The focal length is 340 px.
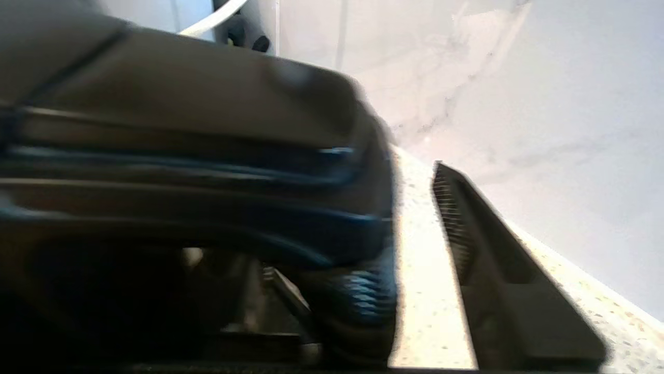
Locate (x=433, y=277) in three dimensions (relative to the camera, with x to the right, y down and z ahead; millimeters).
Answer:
(78, 71, 257)

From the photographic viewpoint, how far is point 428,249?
0.275 meters

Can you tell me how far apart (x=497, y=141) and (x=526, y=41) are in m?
0.062

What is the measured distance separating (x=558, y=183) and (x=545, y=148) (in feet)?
0.075

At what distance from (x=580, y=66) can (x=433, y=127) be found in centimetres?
10.2

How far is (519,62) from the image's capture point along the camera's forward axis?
0.608 feet

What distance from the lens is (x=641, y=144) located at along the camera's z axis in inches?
6.23

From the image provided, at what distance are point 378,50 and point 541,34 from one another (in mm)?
121

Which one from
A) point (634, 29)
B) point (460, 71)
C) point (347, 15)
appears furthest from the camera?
point (347, 15)

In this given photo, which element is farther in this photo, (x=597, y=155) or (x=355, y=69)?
(x=355, y=69)

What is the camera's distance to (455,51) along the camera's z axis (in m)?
0.213

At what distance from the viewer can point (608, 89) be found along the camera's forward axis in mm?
159

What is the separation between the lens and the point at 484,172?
0.235 metres

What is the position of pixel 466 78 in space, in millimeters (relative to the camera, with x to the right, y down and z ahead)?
(87, -70, 215)

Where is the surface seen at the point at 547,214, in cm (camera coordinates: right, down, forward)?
(13.8, 1.8, 21.1)

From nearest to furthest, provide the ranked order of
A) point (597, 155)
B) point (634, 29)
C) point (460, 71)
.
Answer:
point (634, 29) → point (597, 155) → point (460, 71)

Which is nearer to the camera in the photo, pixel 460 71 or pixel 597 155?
pixel 597 155

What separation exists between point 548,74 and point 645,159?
62 millimetres

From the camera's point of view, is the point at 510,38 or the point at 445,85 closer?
the point at 510,38

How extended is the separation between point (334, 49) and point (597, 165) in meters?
0.223

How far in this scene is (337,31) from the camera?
29.1 cm

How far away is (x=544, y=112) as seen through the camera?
0.610 feet

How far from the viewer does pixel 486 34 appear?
7.59 inches
